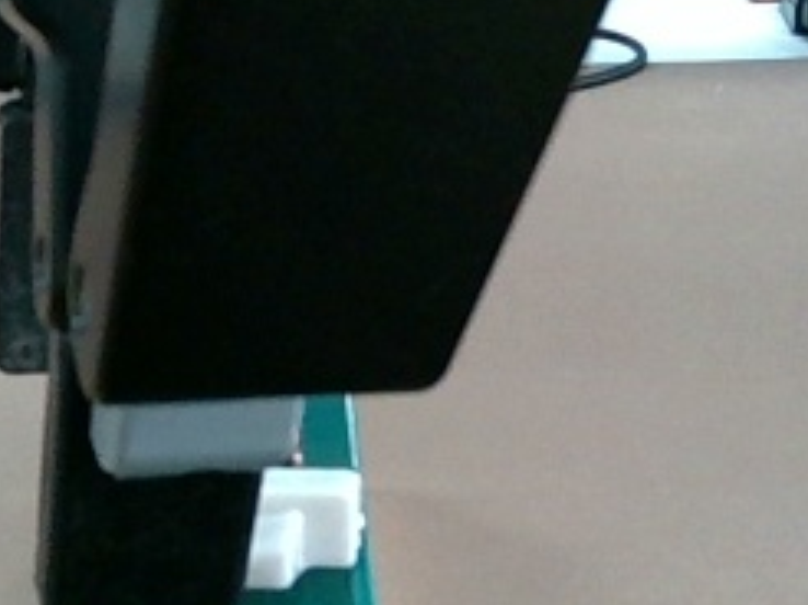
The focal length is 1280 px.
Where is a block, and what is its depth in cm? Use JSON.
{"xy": [310, 531], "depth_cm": 16.1}
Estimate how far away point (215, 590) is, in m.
0.150
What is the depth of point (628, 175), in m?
0.452
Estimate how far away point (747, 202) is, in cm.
41.8
